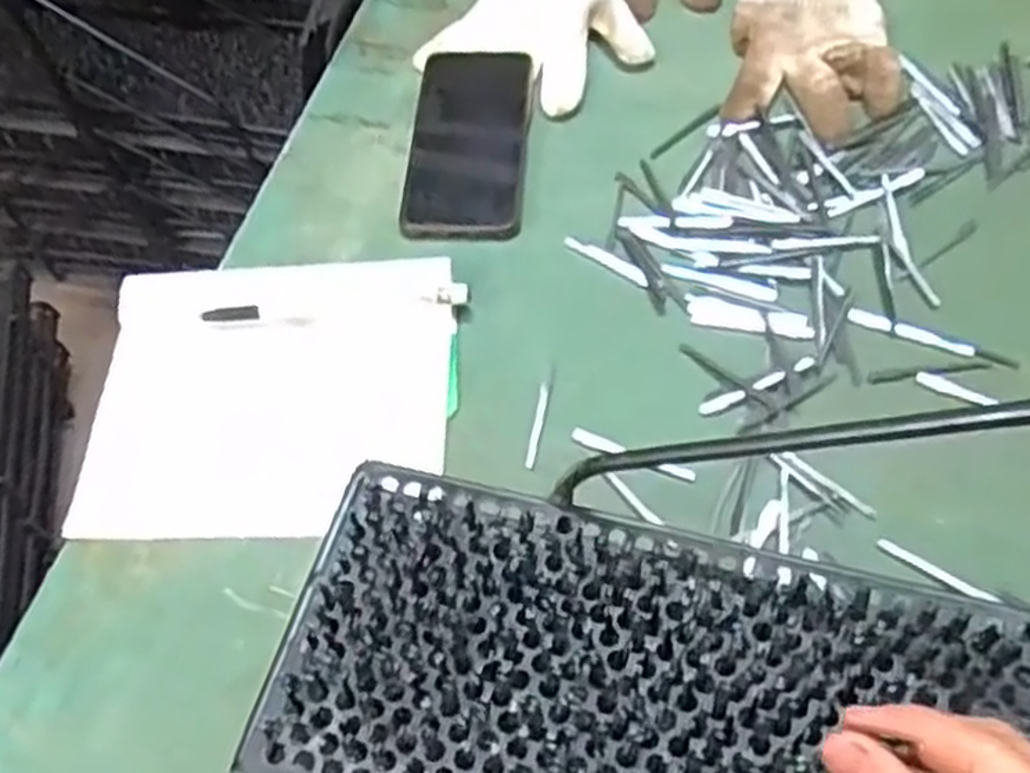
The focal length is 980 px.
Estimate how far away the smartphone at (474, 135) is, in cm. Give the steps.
Opposite edges: (476, 52), (458, 238)
Real span across the line of sight ≈ 12.4 cm
Span in the image = √((476 − 458)² + (238 − 52)²) = 187 px
Depth = focal length × real span / span in the image = 980 × 12.4 / 187 = 65.0 cm
